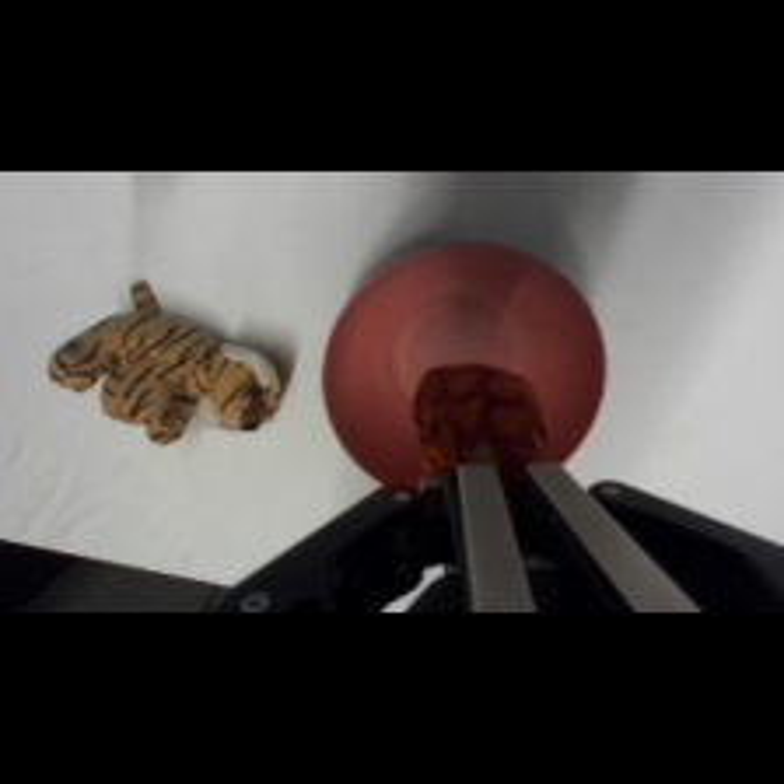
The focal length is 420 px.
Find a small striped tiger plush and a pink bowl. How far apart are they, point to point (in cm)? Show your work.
Small striped tiger plush: at (162, 372), depth ≈ 26.6 cm
Pink bowl: at (526, 306), depth ≈ 27.6 cm
Offset in the image plane ≈ 23.6 cm
Depth offset = 27.6 - 26.6 = 1.0 cm
Total distance = √(offset in the image plane² + depth offset²) = √(23.6² + 1.0²) = 23.6 cm
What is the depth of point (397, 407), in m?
0.31
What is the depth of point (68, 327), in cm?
32.1
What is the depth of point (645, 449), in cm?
32.9
